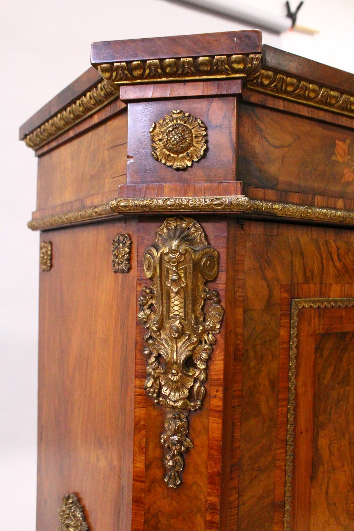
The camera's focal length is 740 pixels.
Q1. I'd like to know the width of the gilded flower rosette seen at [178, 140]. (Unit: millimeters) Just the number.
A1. 50

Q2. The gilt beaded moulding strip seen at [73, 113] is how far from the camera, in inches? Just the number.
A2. 29.9

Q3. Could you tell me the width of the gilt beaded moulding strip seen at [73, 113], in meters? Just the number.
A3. 0.018

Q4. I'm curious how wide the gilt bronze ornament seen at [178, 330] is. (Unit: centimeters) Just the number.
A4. 6.6

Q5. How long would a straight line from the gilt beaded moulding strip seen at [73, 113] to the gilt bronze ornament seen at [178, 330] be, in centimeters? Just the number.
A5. 27.0

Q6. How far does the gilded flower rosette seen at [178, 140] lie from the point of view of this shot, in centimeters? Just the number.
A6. 62.8

